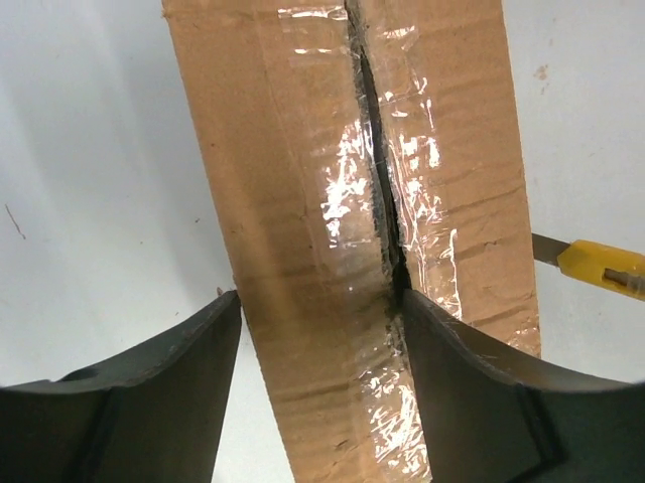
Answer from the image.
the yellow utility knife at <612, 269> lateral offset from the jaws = Right 11.5 centimeters
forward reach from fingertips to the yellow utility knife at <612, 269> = 0.9 centimeters
